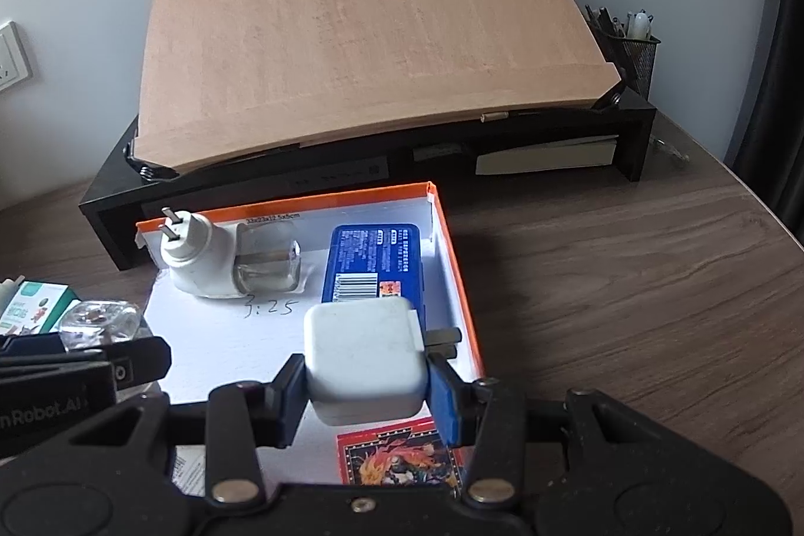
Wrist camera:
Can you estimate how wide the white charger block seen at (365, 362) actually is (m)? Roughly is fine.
0.04 meters
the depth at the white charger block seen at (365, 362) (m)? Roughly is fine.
0.13 meters
